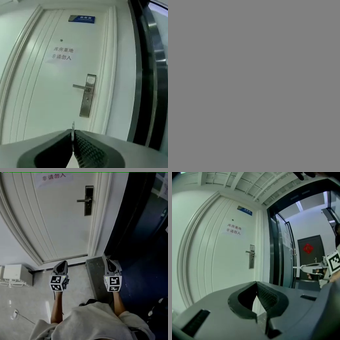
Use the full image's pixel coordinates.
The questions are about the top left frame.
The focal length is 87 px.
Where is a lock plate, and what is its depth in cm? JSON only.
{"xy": [87, 94], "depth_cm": 67.5}
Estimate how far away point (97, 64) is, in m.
0.735
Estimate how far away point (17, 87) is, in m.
0.754
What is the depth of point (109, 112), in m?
0.600
